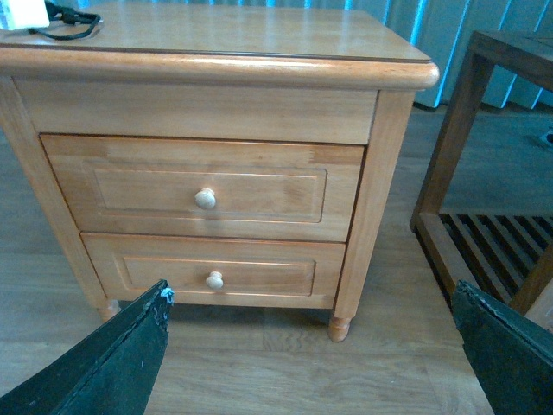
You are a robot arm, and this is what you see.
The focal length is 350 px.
Prompt: Looking down from my wrist, is the charger at (25,13) off to my left? Answer in JSON.
Response: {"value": true}

Prompt: In the picture from the camera on the wrist, what's the up/down difference between the charger at (25,13) and the gripper's direction line in cm? Answer in JSON. Count down as positive.
Response: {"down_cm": -7.0}

Prompt: What forward advance puts the fingertips level with the charger at (25,13) in cm? Answer in JSON.
Response: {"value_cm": 32.7}

